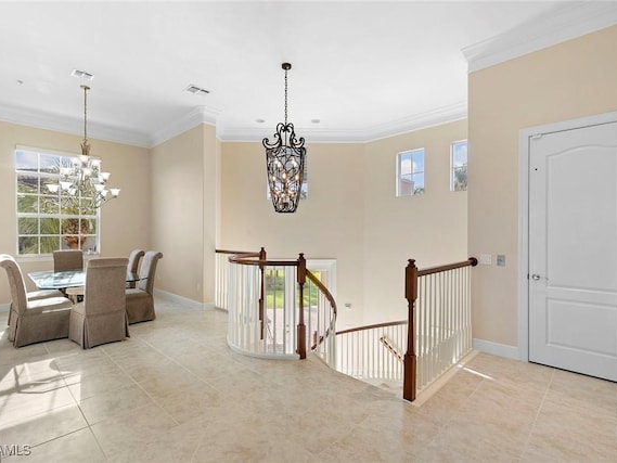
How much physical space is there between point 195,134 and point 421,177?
4.15 meters

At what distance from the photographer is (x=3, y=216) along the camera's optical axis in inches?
203

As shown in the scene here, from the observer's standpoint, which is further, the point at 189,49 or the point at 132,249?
the point at 132,249

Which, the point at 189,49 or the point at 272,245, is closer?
the point at 189,49

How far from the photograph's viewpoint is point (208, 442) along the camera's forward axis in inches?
81.3

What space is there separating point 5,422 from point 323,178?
18.6 feet

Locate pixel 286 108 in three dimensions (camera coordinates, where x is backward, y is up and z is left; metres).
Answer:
(-5.16, 2.00, 0.36)

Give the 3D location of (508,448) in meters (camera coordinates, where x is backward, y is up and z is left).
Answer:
(-2.03, -1.38, -1.26)

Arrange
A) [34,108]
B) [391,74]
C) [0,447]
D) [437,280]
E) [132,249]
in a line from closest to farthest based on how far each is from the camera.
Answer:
[0,447], [437,280], [391,74], [34,108], [132,249]

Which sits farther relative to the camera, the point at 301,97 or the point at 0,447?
the point at 301,97

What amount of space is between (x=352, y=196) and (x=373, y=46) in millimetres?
3380

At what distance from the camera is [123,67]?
3955 millimetres

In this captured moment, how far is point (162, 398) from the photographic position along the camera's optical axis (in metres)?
2.60

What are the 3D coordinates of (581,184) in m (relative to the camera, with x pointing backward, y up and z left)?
(-3.03, 0.44, -2.57)

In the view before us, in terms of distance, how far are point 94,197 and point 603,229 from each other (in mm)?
6373

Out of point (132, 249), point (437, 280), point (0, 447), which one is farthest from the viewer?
point (132, 249)

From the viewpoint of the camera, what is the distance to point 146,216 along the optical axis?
22.3 ft

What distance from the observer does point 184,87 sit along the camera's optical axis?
4567 mm

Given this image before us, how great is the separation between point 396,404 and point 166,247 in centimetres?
533

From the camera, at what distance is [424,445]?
2052 millimetres

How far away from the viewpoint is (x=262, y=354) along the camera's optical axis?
11.2ft

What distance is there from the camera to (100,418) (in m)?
2.31

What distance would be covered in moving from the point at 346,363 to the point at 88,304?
4.33m
